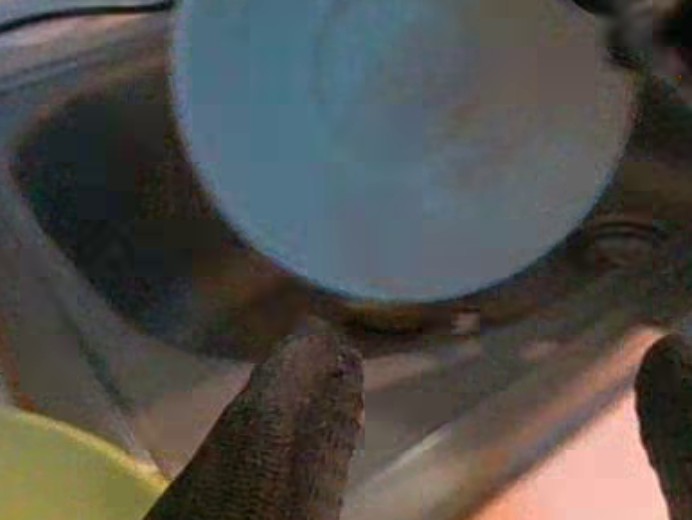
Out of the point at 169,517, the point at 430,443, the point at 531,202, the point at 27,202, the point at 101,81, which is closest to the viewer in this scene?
the point at 169,517

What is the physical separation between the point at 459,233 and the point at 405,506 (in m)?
0.143

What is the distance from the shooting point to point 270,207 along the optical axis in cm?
28.9

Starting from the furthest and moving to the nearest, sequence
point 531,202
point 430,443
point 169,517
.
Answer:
point 531,202 → point 430,443 → point 169,517

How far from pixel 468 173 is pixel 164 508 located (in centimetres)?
24.6

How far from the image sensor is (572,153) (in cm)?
27.7

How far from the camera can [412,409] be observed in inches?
7.78

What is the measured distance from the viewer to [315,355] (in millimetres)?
91

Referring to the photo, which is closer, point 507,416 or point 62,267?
point 507,416

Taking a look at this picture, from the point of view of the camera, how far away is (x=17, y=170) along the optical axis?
1.295 ft

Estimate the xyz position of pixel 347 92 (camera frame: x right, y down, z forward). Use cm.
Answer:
(0.1, -6.6, 29.7)

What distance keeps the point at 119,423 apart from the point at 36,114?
28.2cm

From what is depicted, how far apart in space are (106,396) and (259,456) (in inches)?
6.52

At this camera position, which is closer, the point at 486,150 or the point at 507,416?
the point at 507,416

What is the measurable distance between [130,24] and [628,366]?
0.438 metres

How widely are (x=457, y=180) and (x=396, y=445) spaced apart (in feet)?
0.457

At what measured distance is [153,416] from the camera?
21.2cm

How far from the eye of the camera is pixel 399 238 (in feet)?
0.976

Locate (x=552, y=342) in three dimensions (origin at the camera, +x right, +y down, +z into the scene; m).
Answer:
(0.061, 0.025, 0.208)

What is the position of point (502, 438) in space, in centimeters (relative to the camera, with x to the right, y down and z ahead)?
(4.1, 4.7, 18.6)

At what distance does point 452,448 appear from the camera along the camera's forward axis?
185mm

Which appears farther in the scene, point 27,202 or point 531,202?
point 27,202

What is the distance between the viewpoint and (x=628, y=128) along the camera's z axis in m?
0.264
